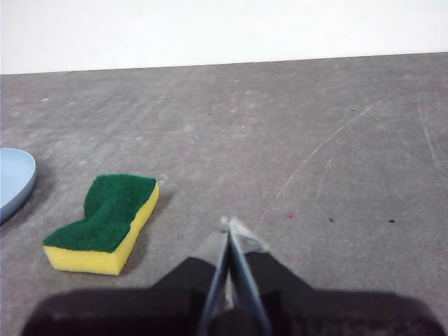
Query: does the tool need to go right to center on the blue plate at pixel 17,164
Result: No.
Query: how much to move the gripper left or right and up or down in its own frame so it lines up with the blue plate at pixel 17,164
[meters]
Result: Left 0.270 meters, down 0.071 meters.
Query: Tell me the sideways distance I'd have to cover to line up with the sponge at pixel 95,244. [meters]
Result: Left 0.106 meters.
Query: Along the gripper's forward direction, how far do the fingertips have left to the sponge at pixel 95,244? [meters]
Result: 0.098 meters.
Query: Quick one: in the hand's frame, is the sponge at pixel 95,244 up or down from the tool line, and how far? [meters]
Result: Down 0.077 meters.
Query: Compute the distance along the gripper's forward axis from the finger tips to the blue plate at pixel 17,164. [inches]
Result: 10.4 inches.
